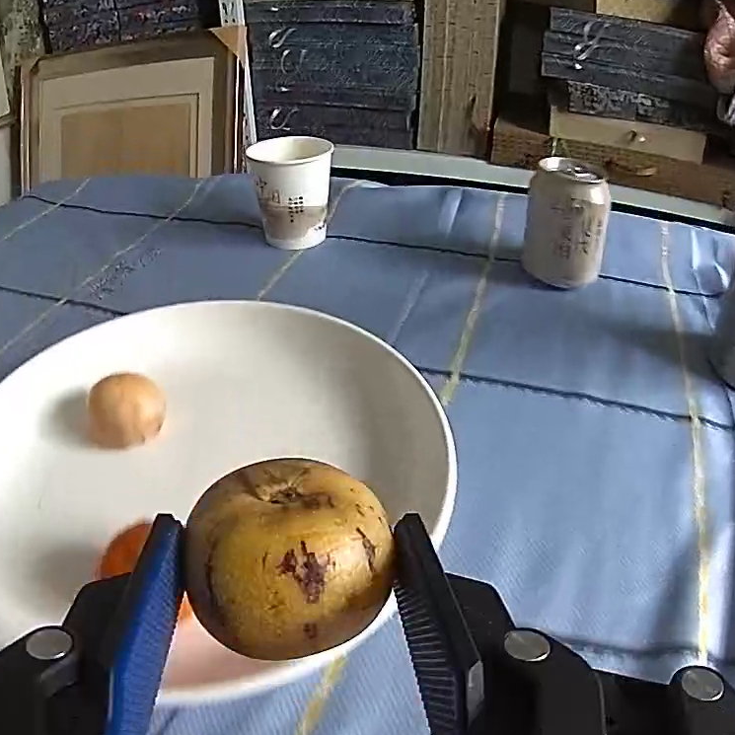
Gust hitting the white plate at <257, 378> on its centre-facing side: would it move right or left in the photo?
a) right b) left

b) left

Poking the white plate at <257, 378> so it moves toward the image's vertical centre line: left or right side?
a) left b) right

a) left

